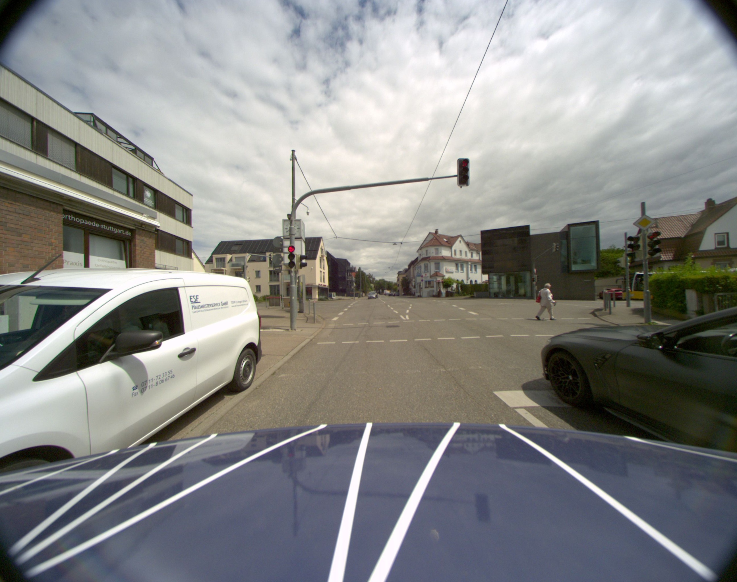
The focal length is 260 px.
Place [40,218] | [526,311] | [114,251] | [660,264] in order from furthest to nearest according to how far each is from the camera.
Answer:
[660,264] → [526,311] → [114,251] → [40,218]

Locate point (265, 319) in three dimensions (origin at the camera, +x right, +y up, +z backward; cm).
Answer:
(-566, -140, -1406)

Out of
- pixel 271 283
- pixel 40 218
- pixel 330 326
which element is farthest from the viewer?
pixel 271 283

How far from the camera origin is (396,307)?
21.5 m

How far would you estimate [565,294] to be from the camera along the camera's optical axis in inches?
1310

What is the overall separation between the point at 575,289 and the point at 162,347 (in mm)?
41309

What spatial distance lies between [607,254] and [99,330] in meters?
58.8

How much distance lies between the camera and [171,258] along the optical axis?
2116cm

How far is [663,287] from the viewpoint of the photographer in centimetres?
1032

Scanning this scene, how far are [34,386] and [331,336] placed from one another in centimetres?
804

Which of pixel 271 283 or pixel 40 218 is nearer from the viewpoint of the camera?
pixel 40 218

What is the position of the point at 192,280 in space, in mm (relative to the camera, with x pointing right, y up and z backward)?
(-16252, 1270, -23717)

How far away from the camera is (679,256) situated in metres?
29.7

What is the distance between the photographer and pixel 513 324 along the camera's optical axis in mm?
10847

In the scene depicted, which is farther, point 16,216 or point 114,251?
point 114,251

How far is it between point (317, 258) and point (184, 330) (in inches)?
1852

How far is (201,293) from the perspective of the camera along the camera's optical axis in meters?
3.29

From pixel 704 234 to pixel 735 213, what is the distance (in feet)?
9.75

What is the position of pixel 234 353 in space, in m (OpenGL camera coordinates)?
(-1.93, -0.85, -3.69)

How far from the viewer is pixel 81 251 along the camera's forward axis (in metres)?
7.04

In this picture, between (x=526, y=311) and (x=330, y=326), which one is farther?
(x=526, y=311)

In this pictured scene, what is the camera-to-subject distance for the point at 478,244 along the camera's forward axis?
201ft

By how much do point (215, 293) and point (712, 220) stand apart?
4595 centimetres
